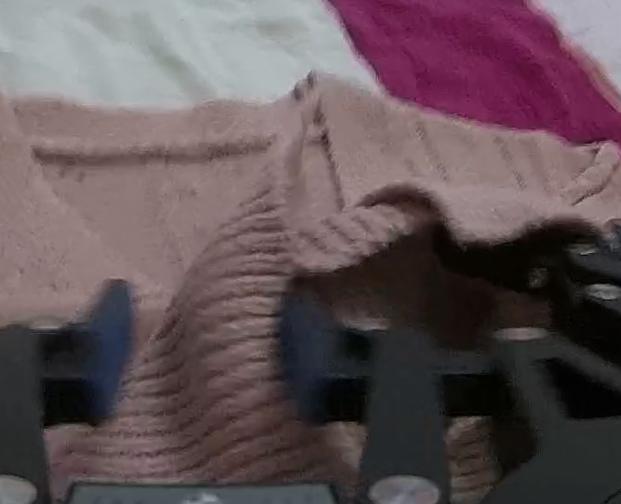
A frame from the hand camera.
nearer item, pixel (232, 320) vs pixel (236, 117): pixel (232, 320)
pixel (554, 414) vs pixel (583, 68) closest: pixel (554, 414)
depth of pixel (546, 422) (cm): 8
closer one (pixel (214, 380), pixel (17, 347)): pixel (17, 347)
distance pixel (554, 414) to pixel (214, 380) (cm): 8
